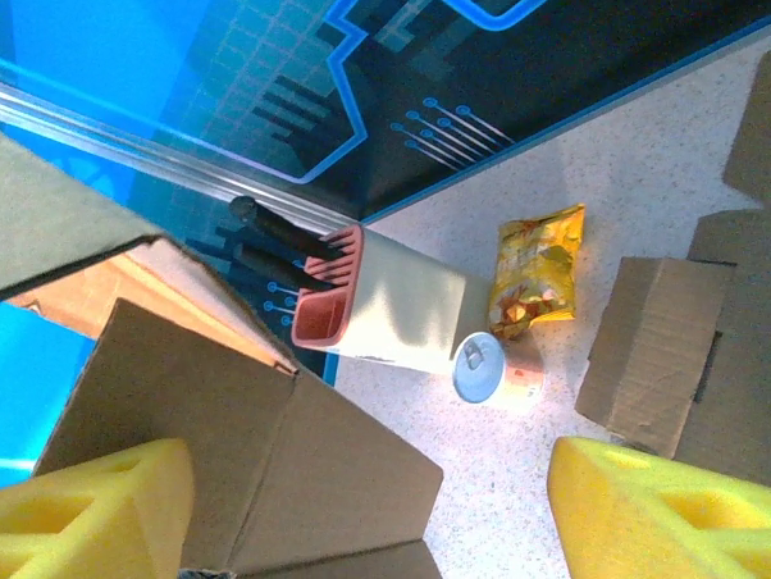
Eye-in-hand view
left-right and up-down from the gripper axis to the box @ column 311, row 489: left by 1.6 cm / down by 4.5 cm
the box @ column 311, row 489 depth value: 14.2 cm
